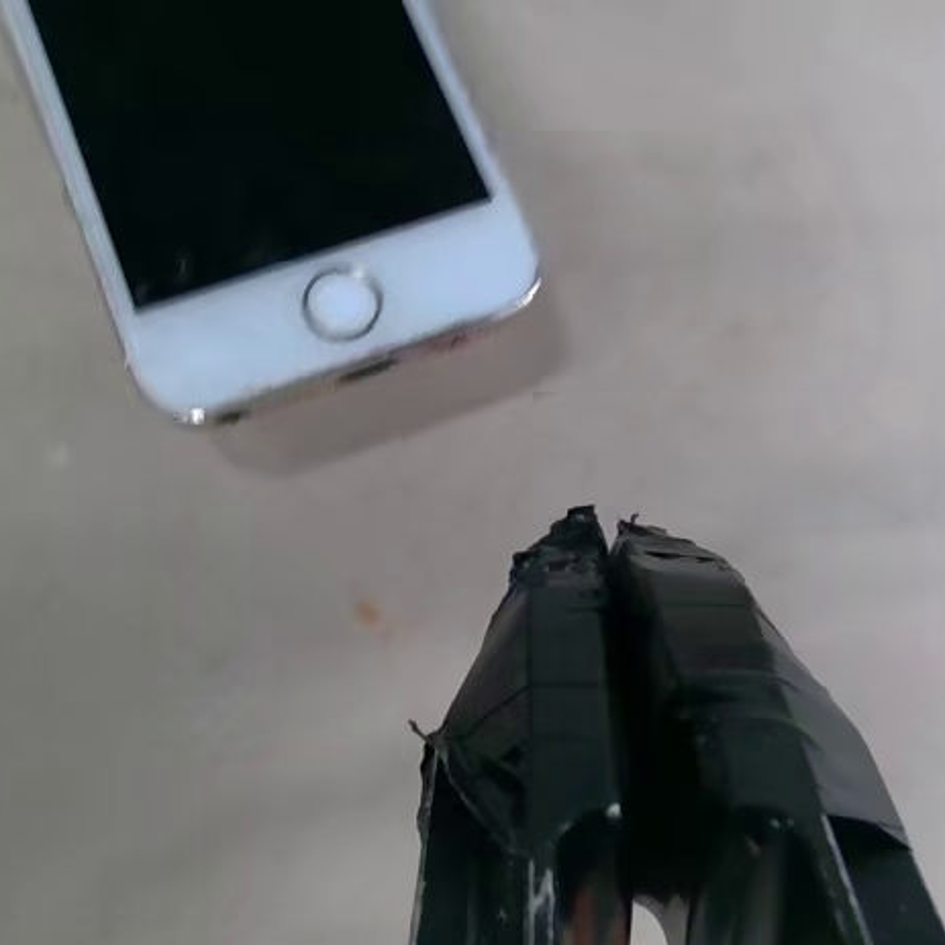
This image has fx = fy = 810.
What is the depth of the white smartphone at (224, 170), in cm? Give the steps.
True size: about 5.8 cm
Endpoints: (81, 225), (461, 82)
Size in pixels = sqrt((461 - 81)^2 + (225 - 82)^2) = 406 px
Distance from the camera = focal length * true size / size in pixels = 810 * 5.8 / 406 = 11.6 cm
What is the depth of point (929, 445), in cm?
13.4
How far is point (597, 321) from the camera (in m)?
0.13
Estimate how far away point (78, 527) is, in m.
0.11
